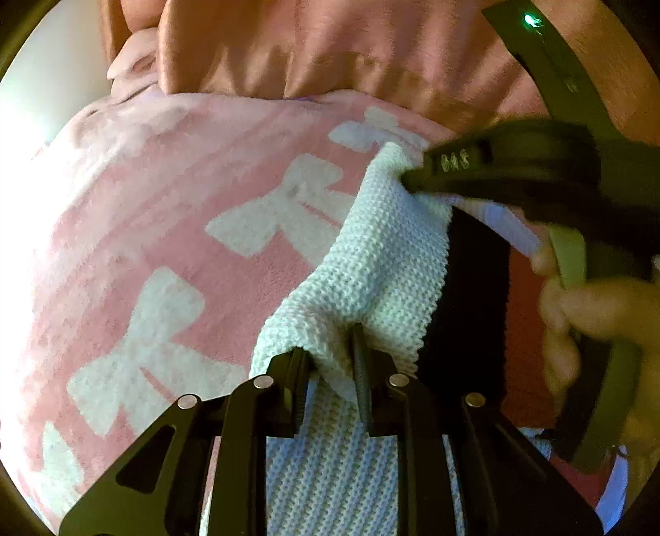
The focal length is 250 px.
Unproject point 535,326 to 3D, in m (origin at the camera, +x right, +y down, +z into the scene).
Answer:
(0.150, 0.041, 0.137)

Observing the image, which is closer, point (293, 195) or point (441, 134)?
point (293, 195)

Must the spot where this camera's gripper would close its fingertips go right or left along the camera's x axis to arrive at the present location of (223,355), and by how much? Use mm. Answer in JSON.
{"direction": "left", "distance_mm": 53}

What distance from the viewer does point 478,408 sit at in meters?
0.06

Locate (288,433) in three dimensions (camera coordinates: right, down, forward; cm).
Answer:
(-1.3, 5.0, 6.5)

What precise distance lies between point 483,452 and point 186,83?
1.203 ft

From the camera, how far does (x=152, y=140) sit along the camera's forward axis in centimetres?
17.5

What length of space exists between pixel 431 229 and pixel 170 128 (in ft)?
0.83

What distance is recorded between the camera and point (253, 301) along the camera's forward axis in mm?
130

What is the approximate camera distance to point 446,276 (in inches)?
5.79

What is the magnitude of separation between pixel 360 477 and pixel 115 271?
18.4 cm

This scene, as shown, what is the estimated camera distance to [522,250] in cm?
18.4

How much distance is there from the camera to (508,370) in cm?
12.4

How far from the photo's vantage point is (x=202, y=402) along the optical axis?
0.07m

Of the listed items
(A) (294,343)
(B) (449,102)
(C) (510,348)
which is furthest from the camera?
(B) (449,102)

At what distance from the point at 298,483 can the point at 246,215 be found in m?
0.16

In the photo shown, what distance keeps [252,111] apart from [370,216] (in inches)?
7.06

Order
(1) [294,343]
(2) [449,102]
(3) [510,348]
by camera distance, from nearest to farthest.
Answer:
(1) [294,343]
(3) [510,348]
(2) [449,102]

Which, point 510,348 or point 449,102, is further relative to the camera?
point 449,102

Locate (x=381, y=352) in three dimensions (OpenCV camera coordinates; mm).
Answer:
(20, 32, 94)

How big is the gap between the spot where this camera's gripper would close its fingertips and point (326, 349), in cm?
3.0

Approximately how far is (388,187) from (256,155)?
10.9 cm

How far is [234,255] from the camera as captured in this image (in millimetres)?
141

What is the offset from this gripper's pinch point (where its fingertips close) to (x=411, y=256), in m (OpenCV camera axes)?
(0.048, -0.043, 0.014)

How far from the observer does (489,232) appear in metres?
0.18

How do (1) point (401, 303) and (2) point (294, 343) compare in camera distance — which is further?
(1) point (401, 303)

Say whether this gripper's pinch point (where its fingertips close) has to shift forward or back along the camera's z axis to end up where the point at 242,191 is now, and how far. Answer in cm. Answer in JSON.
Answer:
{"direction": "forward", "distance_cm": 3.4}
